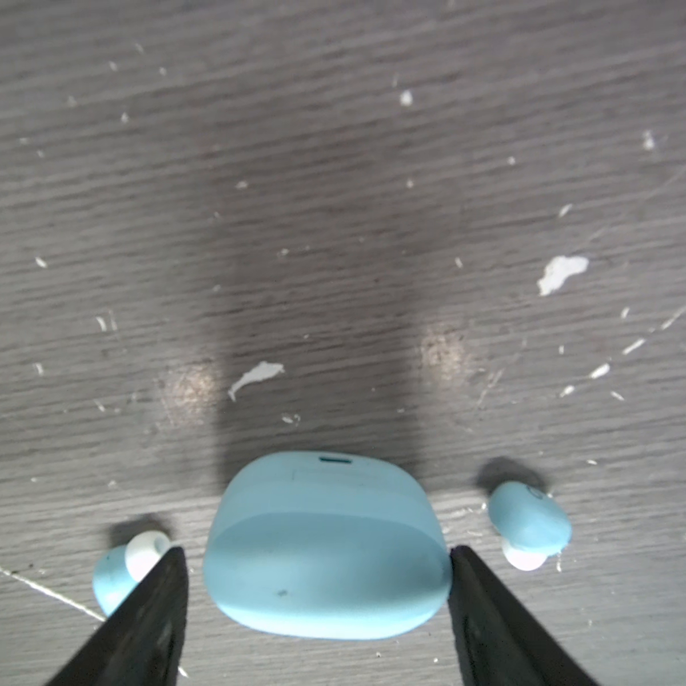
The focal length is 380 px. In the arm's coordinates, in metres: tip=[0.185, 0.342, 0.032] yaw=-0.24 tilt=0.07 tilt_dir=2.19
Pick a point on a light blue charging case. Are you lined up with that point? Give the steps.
Light blue charging case: pixel (318, 522)
Going straight down, the gripper lands at: (317, 565)
Error right in the image ≈ 0.000 m
Error up in the image ≈ 0.016 m
Image right, in the arm's axes = (cos(yaw), sin(yaw)) = (cos(-0.24), sin(-0.24)) = (0.971, -0.238)
Image up, in the arm's axes = (-sin(yaw), cos(yaw)) = (0.238, 0.971)
Move = error right × image right + error up × image up = 0.000 × (0.971, -0.238) + 0.016 × (0.238, 0.971) = (0.004, 0.016) m
Target = tip + move = (0.185, 0.342) + (0.004, 0.016) = (0.189, 0.358) m
Distance to move = √(0.004² + 0.016²) = 0.016 m
Lined up (within 0.02 m)? 0.016 < 0.02, so yes
